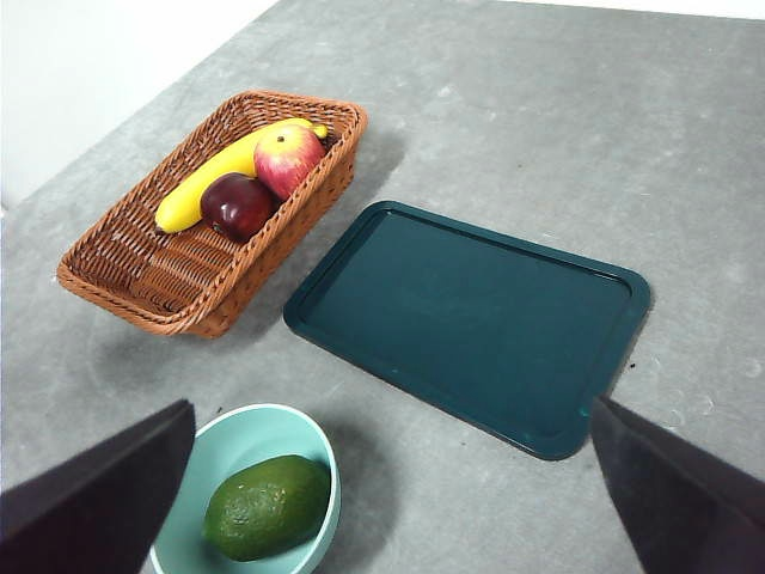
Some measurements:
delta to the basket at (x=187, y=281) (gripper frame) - left by 19.6 cm, down by 11.2 cm, forward by 38.1 cm
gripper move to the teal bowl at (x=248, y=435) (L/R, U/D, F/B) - left by 9.8 cm, down by 15.5 cm, forward by 20.0 cm
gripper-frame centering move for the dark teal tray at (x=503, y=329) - right by 8.5 cm, down by 10.8 cm
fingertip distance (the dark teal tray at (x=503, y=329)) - 29.9 cm
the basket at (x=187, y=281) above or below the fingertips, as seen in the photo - above
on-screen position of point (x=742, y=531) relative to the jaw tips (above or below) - below
